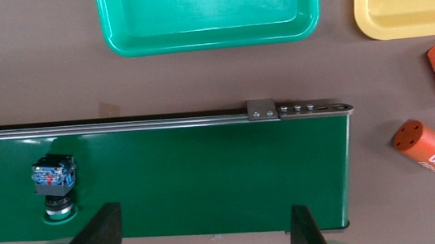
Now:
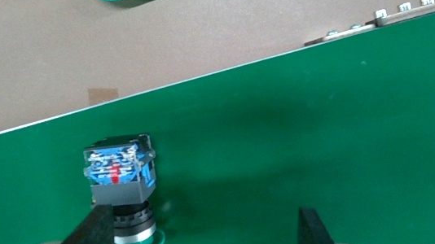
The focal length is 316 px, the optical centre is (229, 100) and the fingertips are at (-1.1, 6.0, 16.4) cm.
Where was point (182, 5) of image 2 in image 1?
[172, 62]
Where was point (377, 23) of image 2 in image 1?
[279, 117]
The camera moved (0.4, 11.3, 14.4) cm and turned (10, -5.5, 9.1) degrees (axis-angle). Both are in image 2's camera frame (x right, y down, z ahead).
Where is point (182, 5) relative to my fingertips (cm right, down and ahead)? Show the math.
Same point in image 1: (172, 62)
Lens distortion: small
Without the rotation = (172, 62) rotated by (-10, 5.5, -9.1) degrees = (202, 124)
Shift in y = 124 - 5 = 119 px
Pixels from centre = 124 - 100 = 24 px
Depth = (focal length * move down - pixels from centre * move ahead) / shift = (316 * 11.3 - 24 * 14.4) / 119 = (3570.8 - 345.6) / 119 = 3225.2 / 119 = 27.1 cm
Right of the camera = (x - centre x) * depth / focal length = (182 - 229) * 27.1 / 316 = -4.0 cm
Down from the camera = (y - centre y) * depth / focal length = (5 - 100) * 27.1 / 316 = -8.1 cm
Offset = (right, down, depth) - fingertips = (-4.0, -8.1, 27.1) - (-1.1, 6.0, 16.4) = (-2.9, -14.1, 10.7) cm
Between the fingers? no
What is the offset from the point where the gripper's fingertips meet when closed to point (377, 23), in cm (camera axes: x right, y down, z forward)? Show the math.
Same point in image 1: (279, 117)
Lens distortion: small
Without the rotation = (279, 117) rotated by (-10, 5.5, -9.1) degrees = (319, 163)
Shift in y = 163 - 23 = 140 px
Pixels from centre = 163 - 100 = 63 px
Depth = (focal length * move down - pixels from centre * move ahead) / shift = (316 * 11.3 - 63 * 14.4) / 140 = (3570.8 - 907.2) / 140 = 2663.6 / 140 = 19.0 cm
Right of the camera = (x - centre x) * depth / focal length = (377 - 229) * 19.0 / 316 = 8.9 cm
Down from the camera = (y - centre y) * depth / focal length = (23 - 100) * 19.0 / 316 = -4.6 cm
Offset = (right, down, depth) - fingertips = (8.9, -4.6, 19.0) - (-1.1, 6.0, 16.4) = (10.0, -10.6, 2.6) cm
Between the fingers? no
